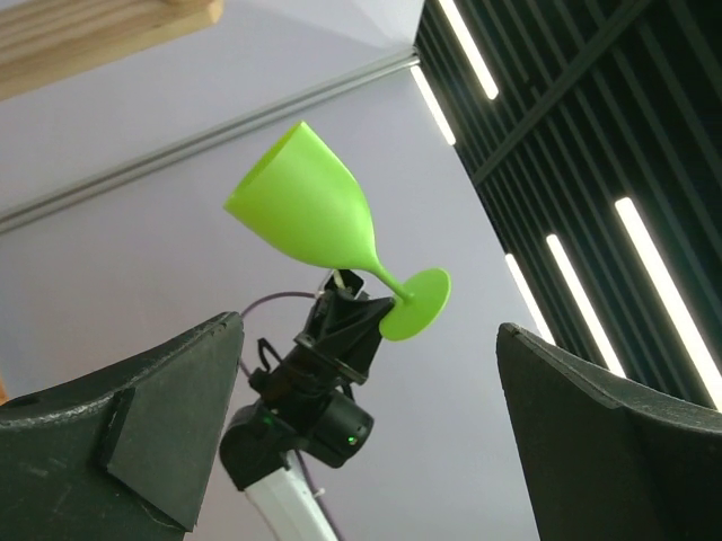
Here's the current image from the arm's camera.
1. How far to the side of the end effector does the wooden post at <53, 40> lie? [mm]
My estimate is 205 mm left.
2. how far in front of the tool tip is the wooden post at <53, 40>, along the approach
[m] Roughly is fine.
The wooden post at <53, 40>: 0.21 m.
